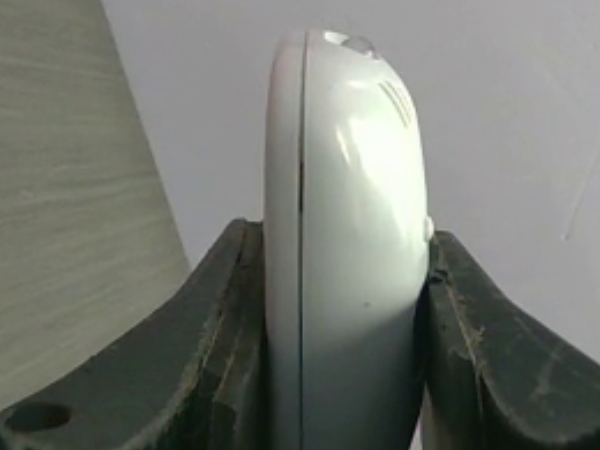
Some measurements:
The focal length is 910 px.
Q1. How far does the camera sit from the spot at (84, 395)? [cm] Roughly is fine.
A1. 8 centimeters

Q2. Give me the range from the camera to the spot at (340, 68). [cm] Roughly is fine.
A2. 10 centimeters

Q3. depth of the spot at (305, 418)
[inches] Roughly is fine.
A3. 4 inches

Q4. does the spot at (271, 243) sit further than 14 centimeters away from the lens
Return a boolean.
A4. false

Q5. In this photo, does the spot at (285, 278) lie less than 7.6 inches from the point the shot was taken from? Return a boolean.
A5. true

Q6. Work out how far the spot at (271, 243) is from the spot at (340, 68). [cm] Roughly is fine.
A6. 2 centimeters

